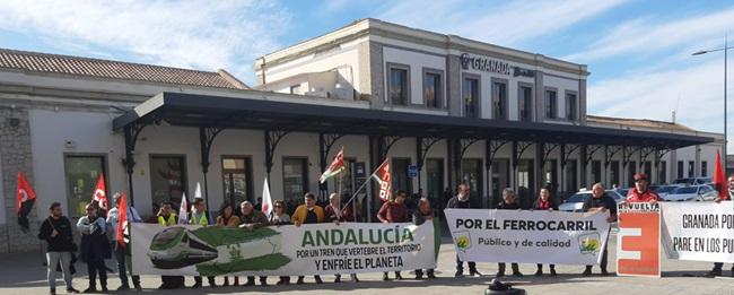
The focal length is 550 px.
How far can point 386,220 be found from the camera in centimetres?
970

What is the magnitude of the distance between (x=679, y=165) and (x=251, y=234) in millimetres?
46423

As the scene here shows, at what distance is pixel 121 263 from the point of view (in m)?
9.12

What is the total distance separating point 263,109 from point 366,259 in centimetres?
862

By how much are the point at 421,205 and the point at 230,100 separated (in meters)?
8.44

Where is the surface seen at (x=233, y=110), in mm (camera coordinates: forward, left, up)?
(16312, 3991, 1111)

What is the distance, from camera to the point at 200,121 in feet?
58.4

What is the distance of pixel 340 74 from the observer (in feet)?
87.4

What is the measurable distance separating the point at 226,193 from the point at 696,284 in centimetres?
1533

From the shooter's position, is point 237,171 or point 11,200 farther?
point 237,171

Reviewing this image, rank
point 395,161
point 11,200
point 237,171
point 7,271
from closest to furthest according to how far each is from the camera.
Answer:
point 7,271, point 11,200, point 237,171, point 395,161

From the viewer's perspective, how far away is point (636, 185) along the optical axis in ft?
30.2

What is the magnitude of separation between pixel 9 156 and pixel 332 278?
10.7 meters

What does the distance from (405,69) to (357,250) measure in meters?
18.2

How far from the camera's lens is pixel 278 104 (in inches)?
671

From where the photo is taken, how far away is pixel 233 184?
65.2ft

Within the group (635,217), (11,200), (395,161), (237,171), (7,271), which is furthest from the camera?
(395,161)

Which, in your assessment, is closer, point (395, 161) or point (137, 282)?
point (137, 282)

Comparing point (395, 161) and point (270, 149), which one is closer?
point (270, 149)

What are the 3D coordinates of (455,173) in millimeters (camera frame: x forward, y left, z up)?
(27016, -4378, -1283)

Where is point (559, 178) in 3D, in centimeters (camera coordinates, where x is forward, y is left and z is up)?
(3331, -1173, -186)

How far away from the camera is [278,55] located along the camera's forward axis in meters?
30.4

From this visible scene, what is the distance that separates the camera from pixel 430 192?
87.6 feet
